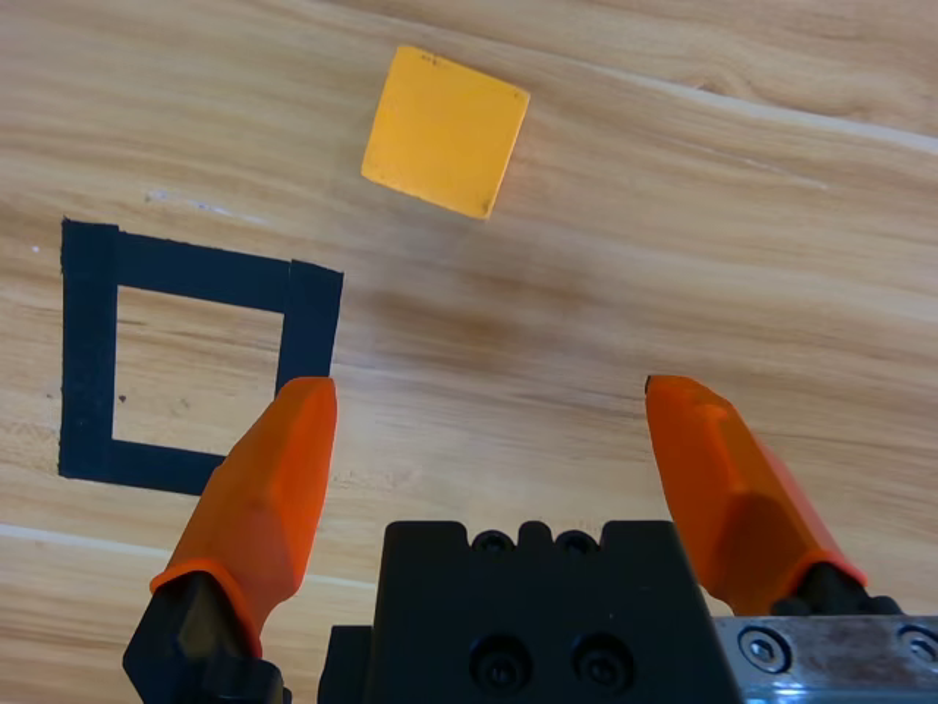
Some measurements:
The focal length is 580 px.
Operator: the yellow cube, width
Roughly is fine.
Robot: 40 mm.
Operator: How far away does the yellow cube sit from the point where this was shot? Roughly is fine.
Robot: 164 mm.
